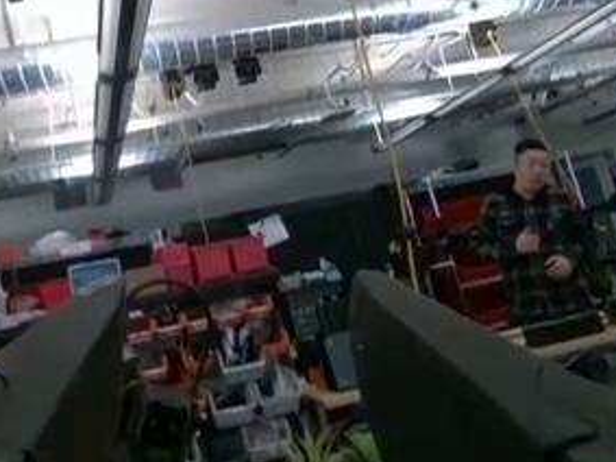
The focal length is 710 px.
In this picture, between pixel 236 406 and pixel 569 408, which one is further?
pixel 236 406

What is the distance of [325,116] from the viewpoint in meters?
5.007

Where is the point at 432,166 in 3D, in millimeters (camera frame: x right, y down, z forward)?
(873, -483, 5445)

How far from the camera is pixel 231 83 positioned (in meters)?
4.876

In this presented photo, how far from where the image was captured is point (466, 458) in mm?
79

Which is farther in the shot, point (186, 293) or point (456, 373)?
point (186, 293)

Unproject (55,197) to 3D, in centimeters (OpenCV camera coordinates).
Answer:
(-181.2, -23.6, 481.9)

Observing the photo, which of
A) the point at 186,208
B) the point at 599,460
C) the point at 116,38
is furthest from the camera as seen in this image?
the point at 186,208

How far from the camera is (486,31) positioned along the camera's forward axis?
5.036 m

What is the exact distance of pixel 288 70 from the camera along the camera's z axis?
4.951 metres

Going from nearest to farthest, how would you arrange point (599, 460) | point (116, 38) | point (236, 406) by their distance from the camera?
1. point (599, 460)
2. point (236, 406)
3. point (116, 38)

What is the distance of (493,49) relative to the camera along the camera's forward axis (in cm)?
514.8

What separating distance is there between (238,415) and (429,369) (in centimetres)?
232.9

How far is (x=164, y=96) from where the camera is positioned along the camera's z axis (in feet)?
15.382

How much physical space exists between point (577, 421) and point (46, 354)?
0.052m

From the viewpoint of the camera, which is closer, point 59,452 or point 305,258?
point 59,452

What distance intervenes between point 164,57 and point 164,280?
210.4cm

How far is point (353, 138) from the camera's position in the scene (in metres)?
5.313

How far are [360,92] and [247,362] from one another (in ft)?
10.287

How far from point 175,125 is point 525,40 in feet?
8.341

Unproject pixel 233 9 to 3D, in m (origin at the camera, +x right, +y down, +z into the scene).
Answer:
(-0.454, -1.344, 4.200)

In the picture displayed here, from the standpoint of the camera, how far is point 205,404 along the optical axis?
7.662 ft

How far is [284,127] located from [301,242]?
31.92 inches
